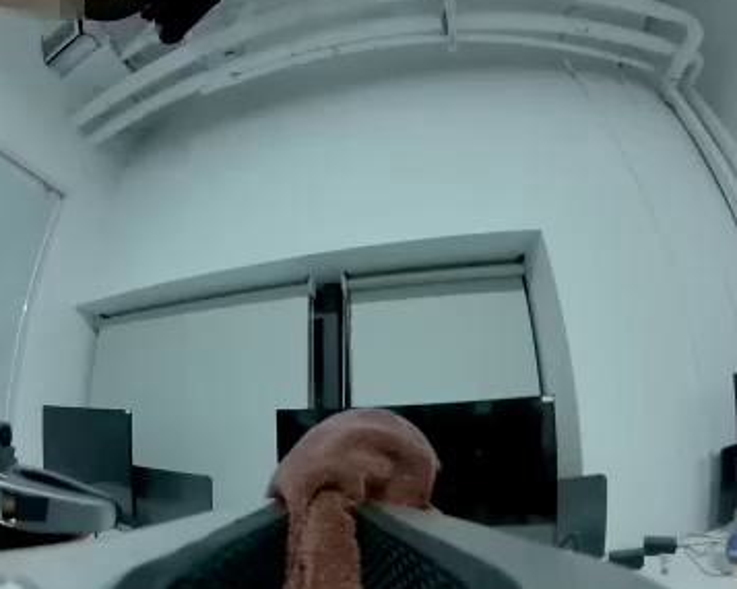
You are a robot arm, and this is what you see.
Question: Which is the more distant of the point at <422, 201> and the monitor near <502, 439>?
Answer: The point at <422, 201>

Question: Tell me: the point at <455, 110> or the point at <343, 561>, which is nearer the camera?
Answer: The point at <343, 561>

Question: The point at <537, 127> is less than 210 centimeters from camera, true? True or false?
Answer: True

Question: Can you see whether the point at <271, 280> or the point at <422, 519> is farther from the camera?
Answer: The point at <271, 280>

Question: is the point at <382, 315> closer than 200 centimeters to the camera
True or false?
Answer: True

